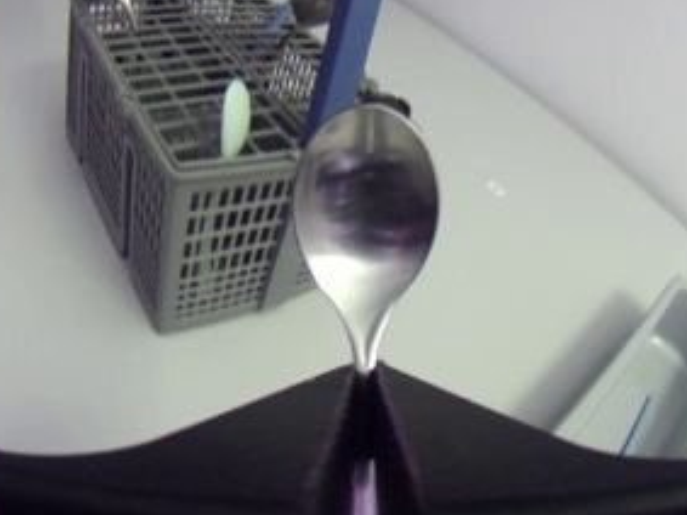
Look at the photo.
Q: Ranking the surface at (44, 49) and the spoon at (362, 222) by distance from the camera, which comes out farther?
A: the surface at (44, 49)
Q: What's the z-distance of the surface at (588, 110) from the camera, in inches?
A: 27.1 inches
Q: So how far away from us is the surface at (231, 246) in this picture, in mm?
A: 272 millimeters
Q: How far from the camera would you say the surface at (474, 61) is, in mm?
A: 760 millimeters
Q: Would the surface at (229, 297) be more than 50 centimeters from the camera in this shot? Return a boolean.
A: false
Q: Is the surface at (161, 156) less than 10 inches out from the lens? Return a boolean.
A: true
